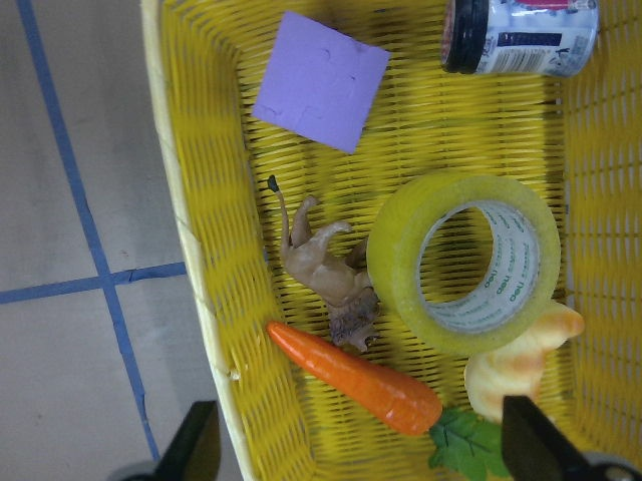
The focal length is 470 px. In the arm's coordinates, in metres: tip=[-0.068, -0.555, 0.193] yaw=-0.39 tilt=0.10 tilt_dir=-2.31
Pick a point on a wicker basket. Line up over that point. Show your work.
Wicker basket: pixel (563, 135)
Where the gripper would land: (350, 284)
Error right in the image ~ 0.144 m
Error up in the image ~ 0.094 m
Image right, in the arm's axes = (cos(yaw), sin(yaw)) = (cos(-0.39), sin(-0.39)) = (0.925, -0.380)
Image up, in the arm's axes = (-sin(yaw), cos(yaw)) = (0.380, 0.925)
Move = error right * image right + error up * image up = 0.144 * (0.925, -0.380) + 0.094 * (0.380, 0.925) = (0.169, 0.032) m
New position = tip + move = (-0.068, -0.555) + (0.169, 0.032) = (0.101, -0.523) m
Length of the move = sqrt(0.169**2 + 0.032**2) = 0.172 m
Already lined up (within 0.02 m)? 0.172 >= 0.02, so no
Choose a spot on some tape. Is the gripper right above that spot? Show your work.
Tape: pixel (475, 323)
Where the gripper would land: (350, 284)
Error right in the image ~ 0.077 m
Error up in the image ~ -0.019 m
Image right, in the arm's axes = (cos(yaw), sin(yaw)) = (cos(-0.39), sin(-0.39)) = (0.925, -0.380)
Image up, in the arm's axes = (-sin(yaw), cos(yaw)) = (0.380, 0.925)
Move = error right * image right + error up * image up = 0.077 * (0.925, -0.380) + (-0.019) * (0.380, 0.925) = (0.064, -0.047) m
New position = tip + move = (-0.068, -0.555) + (0.064, -0.047) = (-0.004, -0.602) m
Length of the move = sqrt(0.064**2 + (-0.047)**2) = 0.079 m
Lined up (within 0.02 m)? 0.079 >= 0.02, so no
